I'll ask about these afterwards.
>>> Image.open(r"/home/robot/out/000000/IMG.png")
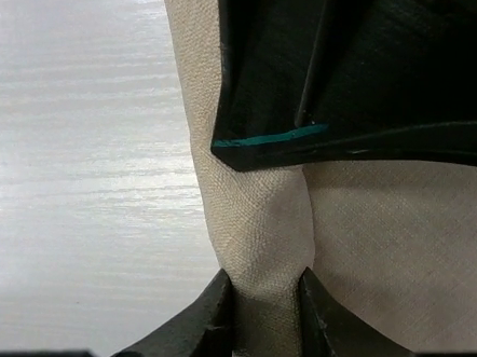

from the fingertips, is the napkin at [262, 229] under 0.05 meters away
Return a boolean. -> true
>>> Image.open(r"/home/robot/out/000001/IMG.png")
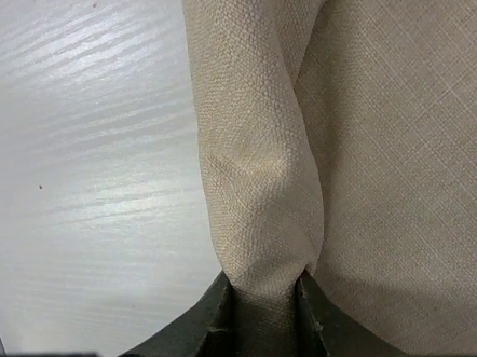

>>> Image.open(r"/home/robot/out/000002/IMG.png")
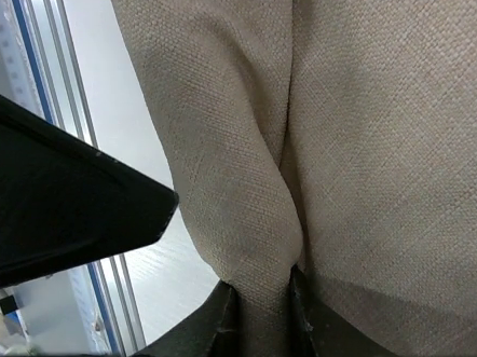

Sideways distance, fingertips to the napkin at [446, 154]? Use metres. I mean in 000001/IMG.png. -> 0.053 right
